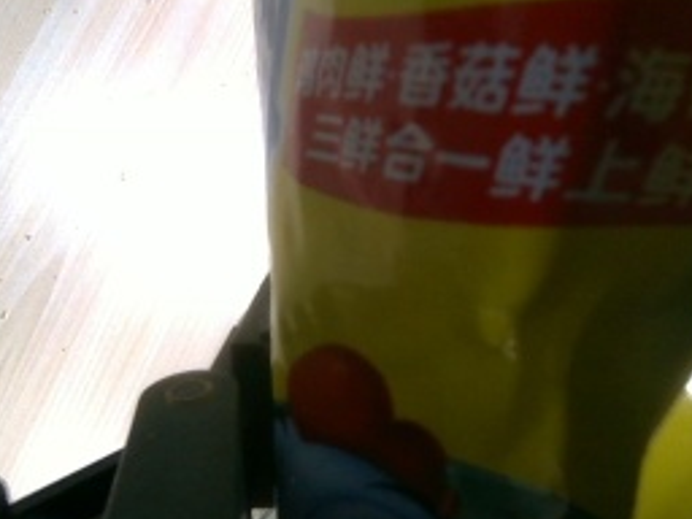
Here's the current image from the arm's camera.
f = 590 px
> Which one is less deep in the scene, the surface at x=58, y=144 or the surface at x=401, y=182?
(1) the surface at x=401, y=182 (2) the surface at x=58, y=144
(1)
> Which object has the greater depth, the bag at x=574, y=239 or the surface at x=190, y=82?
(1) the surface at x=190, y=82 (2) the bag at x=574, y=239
(1)
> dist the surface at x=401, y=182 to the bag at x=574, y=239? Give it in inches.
0.6 inches
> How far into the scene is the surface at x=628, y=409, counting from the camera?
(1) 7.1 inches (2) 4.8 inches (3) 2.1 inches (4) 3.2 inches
(3)
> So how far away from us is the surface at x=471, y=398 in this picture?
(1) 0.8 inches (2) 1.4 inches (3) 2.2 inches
(3)
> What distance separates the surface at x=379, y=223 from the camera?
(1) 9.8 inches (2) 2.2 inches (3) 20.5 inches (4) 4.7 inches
(2)
